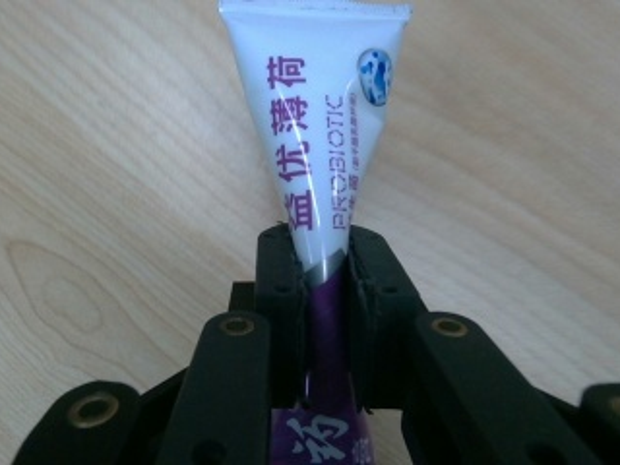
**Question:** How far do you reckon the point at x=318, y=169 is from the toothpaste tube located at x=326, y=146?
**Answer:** 0.5 cm

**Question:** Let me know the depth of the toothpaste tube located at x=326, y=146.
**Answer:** 8.1 cm

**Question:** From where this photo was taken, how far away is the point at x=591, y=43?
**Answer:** 15.5 cm

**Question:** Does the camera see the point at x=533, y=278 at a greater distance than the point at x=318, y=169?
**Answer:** Yep

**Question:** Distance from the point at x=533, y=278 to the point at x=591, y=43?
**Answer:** 8.7 cm

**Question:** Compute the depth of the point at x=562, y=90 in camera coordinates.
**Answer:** 15.3 cm

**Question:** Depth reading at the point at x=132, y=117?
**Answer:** 14.9 cm

